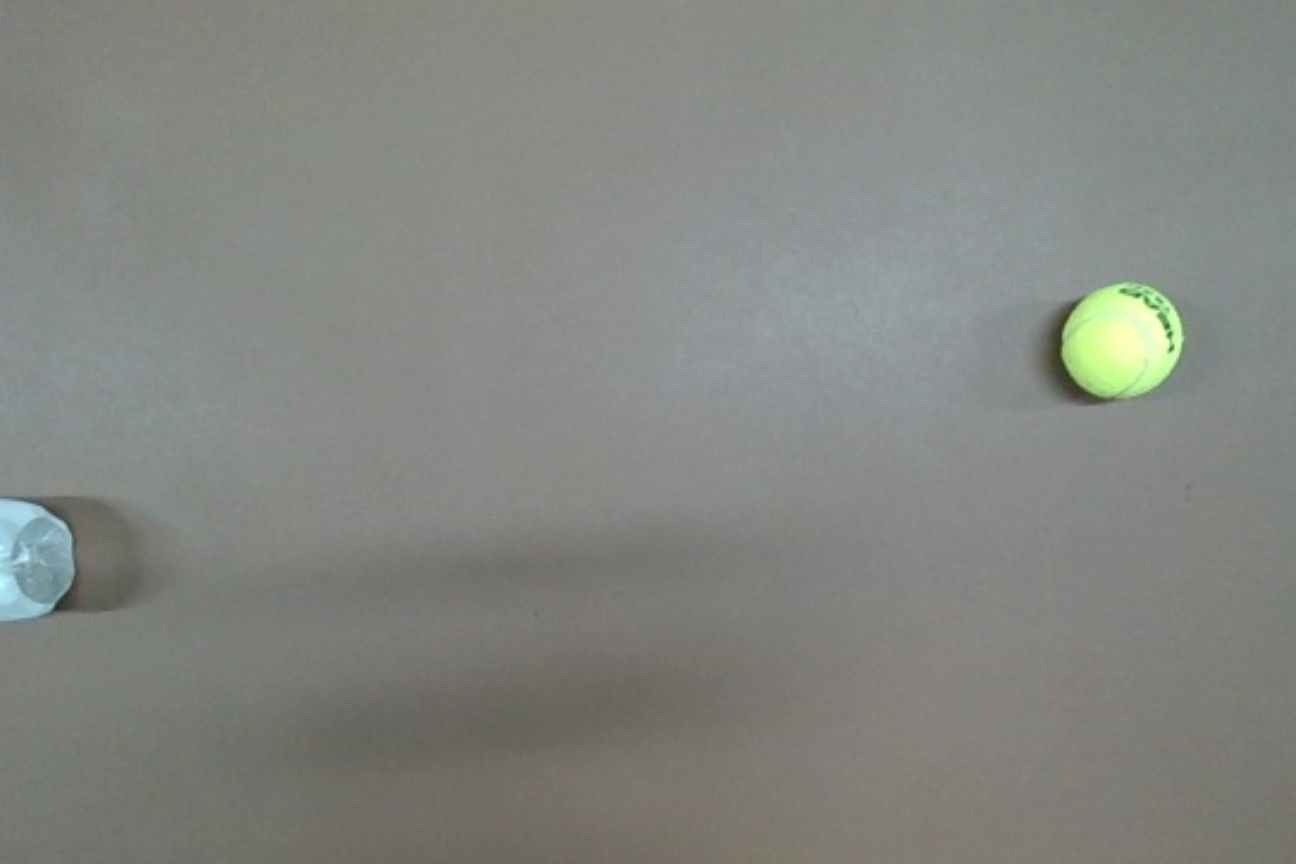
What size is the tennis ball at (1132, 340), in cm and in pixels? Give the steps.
Actual span ≈ 6.5 cm
Edge pixels: (1063, 340), (1182, 340)
Apparent span = 1182 - 1063 = 119 px
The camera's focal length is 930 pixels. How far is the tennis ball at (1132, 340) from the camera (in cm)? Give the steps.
Depth = focal length · actual span / apparent span = 930 · 6.5 / 119 = 50.8 cm
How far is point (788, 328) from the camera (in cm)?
57.5
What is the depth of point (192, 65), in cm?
54.9
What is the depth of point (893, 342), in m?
0.576
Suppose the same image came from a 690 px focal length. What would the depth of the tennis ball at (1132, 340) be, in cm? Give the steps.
Depth = focal length · actual span / apparent span = 690 · 6.5 / 119 = 37.7 cm
